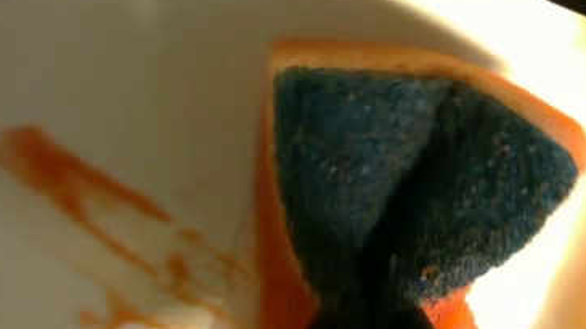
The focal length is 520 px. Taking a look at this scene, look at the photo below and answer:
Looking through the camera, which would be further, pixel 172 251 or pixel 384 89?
pixel 172 251

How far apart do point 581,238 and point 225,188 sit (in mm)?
94

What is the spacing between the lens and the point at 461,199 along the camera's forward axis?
8.0 centimetres

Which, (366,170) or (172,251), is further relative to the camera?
(172,251)

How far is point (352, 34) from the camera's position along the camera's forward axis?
0.11 m

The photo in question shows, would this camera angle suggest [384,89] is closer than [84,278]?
Yes

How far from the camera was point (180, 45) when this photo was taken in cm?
9.8

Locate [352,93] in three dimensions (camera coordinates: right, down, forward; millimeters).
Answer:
(9, -11, 80)

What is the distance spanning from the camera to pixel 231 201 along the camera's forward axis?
0.10 metres

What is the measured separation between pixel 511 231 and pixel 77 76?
7.8 centimetres

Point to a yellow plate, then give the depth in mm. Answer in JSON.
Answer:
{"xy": [90, 10], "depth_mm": 94}

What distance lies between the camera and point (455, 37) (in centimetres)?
10.9

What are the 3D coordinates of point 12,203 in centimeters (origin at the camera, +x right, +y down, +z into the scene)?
(-4.8, 0.6, 9.8)

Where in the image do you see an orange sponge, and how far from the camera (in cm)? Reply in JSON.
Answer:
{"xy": [410, 196], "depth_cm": 8.0}

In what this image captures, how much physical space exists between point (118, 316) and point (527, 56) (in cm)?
10.2

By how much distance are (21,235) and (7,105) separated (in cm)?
2.3

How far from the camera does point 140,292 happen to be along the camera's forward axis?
0.10m

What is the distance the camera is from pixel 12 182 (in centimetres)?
9.7

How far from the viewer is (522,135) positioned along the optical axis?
3.03 inches
